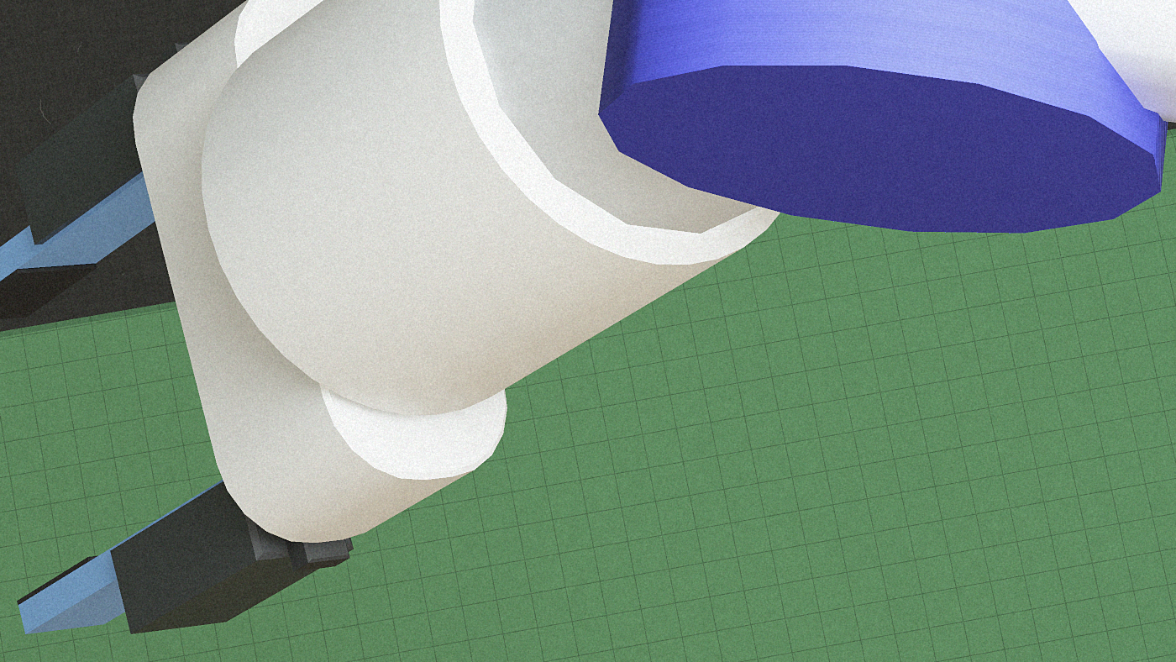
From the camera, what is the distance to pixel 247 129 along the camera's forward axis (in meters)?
0.789

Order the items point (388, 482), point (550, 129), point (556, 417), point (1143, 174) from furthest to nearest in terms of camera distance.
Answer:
point (556, 417), point (388, 482), point (550, 129), point (1143, 174)

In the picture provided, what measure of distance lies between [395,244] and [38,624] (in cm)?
16.7

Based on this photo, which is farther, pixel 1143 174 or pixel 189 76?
pixel 189 76

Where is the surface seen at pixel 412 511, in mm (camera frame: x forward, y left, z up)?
(1194, 43, -44)

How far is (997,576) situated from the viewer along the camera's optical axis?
1.196 m

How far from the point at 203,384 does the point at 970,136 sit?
19.3cm

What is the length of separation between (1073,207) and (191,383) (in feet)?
1.696

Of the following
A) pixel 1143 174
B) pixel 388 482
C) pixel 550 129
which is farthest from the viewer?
pixel 388 482

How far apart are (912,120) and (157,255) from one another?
1434 mm

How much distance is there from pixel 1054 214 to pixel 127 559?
0.731 feet

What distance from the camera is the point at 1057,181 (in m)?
0.699

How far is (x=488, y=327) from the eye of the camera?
0.773 meters

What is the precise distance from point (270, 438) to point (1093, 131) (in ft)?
0.637

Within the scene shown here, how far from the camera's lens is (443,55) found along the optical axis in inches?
29.21

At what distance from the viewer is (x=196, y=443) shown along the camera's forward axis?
1196 millimetres

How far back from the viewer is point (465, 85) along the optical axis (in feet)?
2.429

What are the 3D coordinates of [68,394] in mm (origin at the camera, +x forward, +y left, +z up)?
(1197, 127, -16)

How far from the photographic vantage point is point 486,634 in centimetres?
118.8

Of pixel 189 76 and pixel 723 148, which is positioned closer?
pixel 723 148

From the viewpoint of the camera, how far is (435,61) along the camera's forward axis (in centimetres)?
74.4

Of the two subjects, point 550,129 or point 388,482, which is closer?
point 550,129

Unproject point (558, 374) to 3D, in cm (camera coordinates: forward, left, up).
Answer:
(120.4, 0.7, -1.1)
